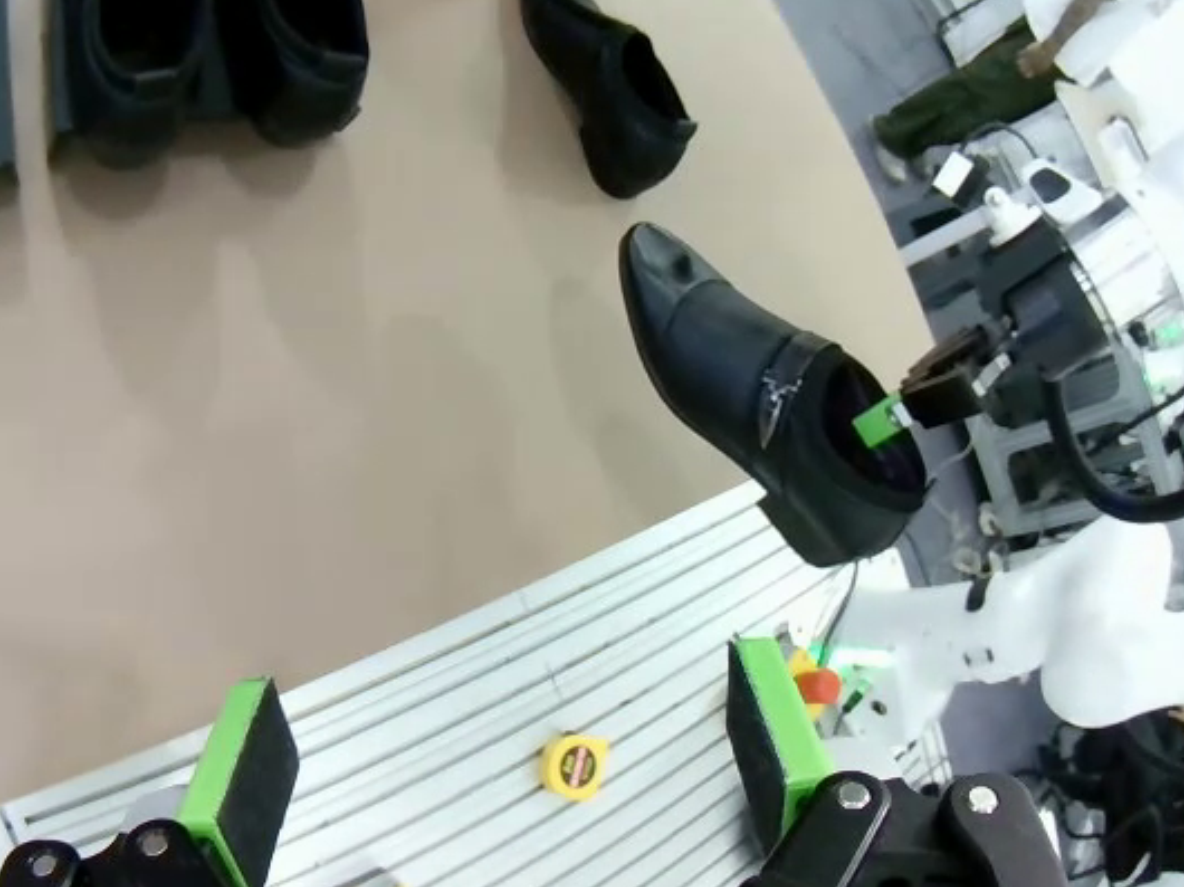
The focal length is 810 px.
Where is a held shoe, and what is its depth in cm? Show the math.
Pixel: (749, 392)
Edges: (703, 437), (817, 336)
Size in the image = sqrt((817 - 703)**2 + (437 - 336)**2) = 152 px
Physical size ~ 9.8 cm
Depth = focal length * physical size / size in the image = 810 * 9.8 / 152 = 52.2 cm
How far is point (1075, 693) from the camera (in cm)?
57.7
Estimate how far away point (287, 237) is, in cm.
55.4
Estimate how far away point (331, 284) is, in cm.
56.2
